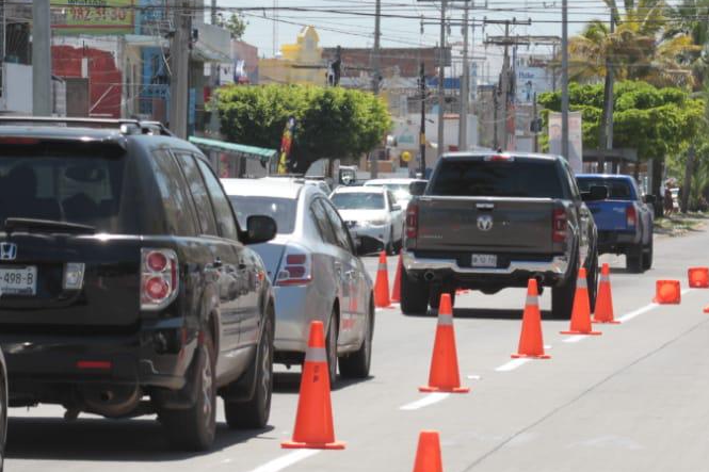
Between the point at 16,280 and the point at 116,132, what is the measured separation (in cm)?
105

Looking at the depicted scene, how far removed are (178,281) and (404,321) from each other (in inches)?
598

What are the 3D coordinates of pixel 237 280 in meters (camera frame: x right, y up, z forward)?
(-0.75, -0.29, 14.48)

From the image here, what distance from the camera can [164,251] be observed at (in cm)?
1299

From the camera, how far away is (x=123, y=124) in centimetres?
1351

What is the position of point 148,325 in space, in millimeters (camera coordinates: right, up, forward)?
(-1182, -515, 12956)

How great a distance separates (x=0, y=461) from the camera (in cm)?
1144

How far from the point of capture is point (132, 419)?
628 inches

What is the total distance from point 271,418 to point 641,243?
30.9m

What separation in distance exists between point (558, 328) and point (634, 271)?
19.3 meters

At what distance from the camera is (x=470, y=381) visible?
63.5 feet

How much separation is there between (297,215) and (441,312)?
1435mm

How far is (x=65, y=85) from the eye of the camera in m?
78.8

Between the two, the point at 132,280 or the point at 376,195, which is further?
the point at 376,195

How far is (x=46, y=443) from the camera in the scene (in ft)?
46.7

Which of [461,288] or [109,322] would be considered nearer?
[109,322]

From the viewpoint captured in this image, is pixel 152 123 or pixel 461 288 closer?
pixel 152 123

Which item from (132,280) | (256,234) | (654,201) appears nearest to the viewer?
(132,280)

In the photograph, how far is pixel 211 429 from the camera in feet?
45.5

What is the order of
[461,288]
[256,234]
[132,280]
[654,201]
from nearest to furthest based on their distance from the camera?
[132,280]
[256,234]
[461,288]
[654,201]

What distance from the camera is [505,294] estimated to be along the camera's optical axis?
3637 cm

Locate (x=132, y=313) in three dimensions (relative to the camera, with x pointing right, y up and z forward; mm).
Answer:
(-1275, -448, 12976)

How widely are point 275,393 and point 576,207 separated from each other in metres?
11.2
